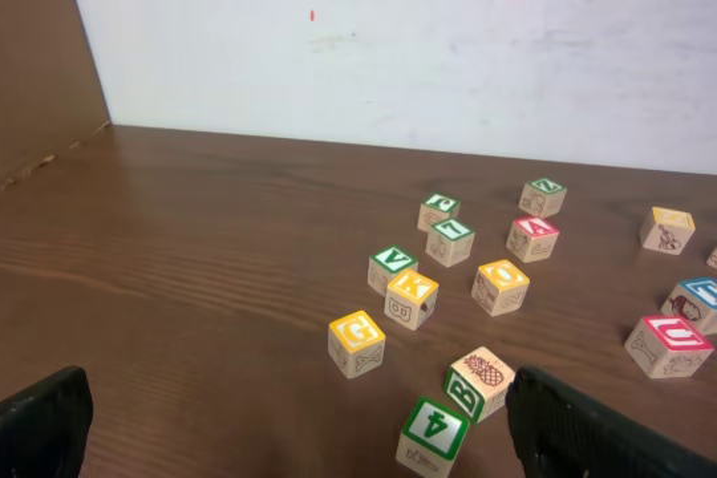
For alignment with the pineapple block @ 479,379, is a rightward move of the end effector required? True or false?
True
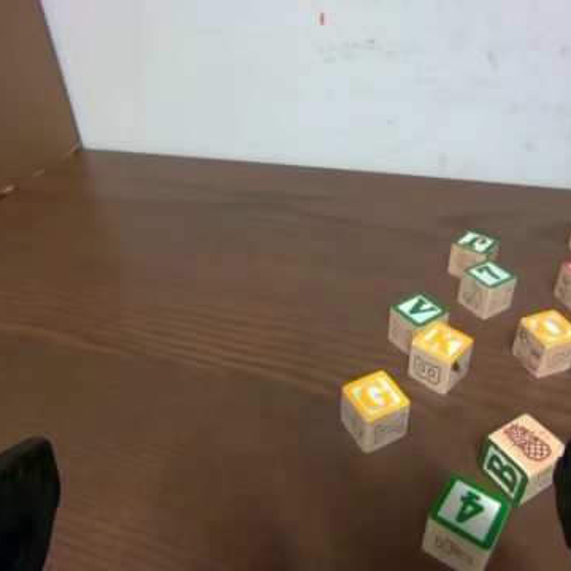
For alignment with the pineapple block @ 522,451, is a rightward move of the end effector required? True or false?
True
